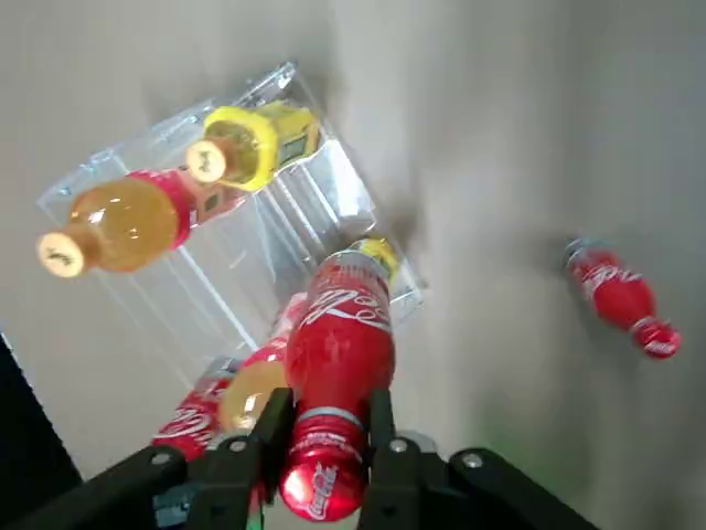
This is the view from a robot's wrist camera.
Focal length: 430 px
Prompt: Is the cap at (70, 251) narrow enough for the robot's fingers, which open to 7.2 centimetres?
Response: yes

Prompt: Direction check: does moving the cap at (70, 251) to the red cola bottle at (339, 358) mean going left or right in the image?
Response: right

Prompt: To drag the red cola bottle at (339, 358) across to the cap at (70, 251), does it go up or down in the image?
Response: up

Prompt: Is the cap at (70, 251) supposed to come closer to the camera or go farther from the camera to get to the red cola bottle at (339, 358)?
Response: closer

